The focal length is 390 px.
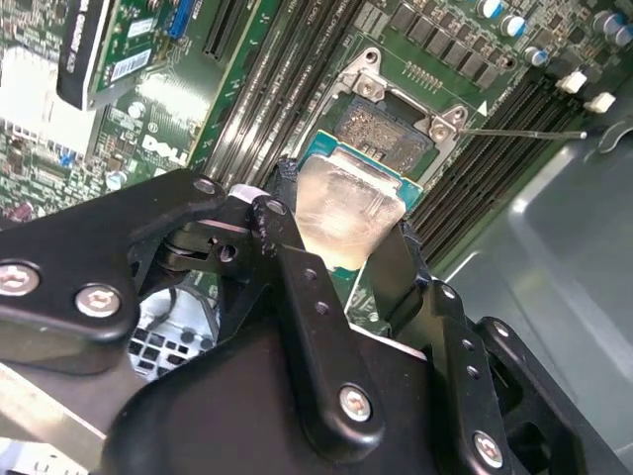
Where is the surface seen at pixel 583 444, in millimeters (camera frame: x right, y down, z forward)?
(57, 44, 82)

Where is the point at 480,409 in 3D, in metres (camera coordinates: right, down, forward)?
(0.032, 0.033, 0.075)

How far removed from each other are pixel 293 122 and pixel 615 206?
160 mm

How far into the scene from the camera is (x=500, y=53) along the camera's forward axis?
0.621ft

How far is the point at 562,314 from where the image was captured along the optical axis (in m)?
0.179

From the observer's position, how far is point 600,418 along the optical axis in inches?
5.75

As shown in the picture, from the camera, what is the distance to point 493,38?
0.186m

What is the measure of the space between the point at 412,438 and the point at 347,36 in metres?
0.175

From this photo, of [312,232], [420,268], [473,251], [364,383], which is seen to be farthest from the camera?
[473,251]

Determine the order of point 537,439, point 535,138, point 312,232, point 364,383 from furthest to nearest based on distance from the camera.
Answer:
point 535,138 → point 312,232 → point 537,439 → point 364,383

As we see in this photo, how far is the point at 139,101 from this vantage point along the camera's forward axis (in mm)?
203

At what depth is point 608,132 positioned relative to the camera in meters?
0.194

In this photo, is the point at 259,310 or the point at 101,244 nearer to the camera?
the point at 101,244

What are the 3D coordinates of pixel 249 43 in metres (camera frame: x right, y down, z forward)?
(-0.028, -0.083, 0.167)

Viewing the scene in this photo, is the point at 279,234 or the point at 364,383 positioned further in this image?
the point at 279,234

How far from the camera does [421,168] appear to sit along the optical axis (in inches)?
8.77

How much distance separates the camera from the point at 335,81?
7.73 inches

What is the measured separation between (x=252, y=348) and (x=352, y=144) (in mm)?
162

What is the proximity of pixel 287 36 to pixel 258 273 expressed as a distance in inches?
5.36

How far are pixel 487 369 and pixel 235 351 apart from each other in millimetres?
57

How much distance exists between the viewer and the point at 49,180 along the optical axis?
0.228 metres

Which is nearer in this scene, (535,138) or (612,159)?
(612,159)

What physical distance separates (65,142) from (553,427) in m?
0.240
